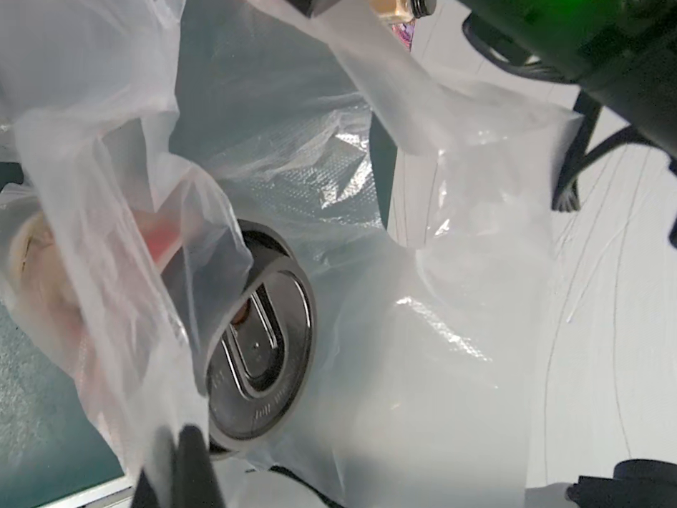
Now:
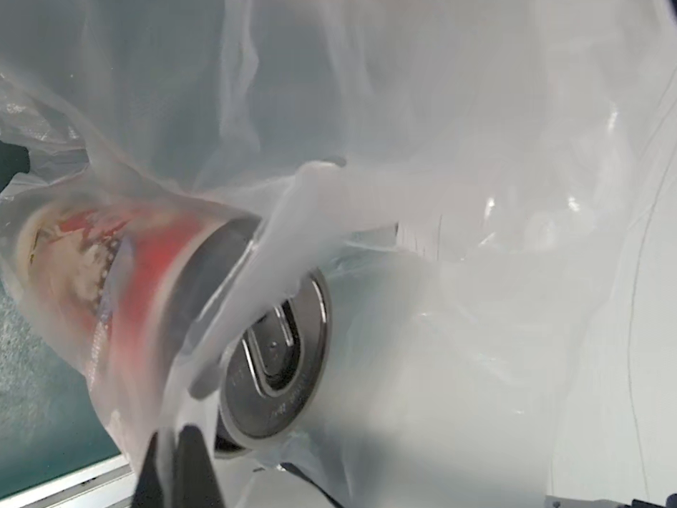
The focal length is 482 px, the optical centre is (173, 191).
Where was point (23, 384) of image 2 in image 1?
[13, 401]
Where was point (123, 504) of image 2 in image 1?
out of view
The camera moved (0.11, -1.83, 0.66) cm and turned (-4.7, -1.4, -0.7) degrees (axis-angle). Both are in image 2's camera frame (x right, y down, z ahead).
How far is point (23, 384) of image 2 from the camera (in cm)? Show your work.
Match in image 1: (13, 401)
Lens distortion: small, but non-square pixels can throw off triangulation
Depth ≈ 31.1 cm
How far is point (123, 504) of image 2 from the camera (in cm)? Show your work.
Match in image 1: out of view, so can't triangulate
Depth ≈ 39.2 cm
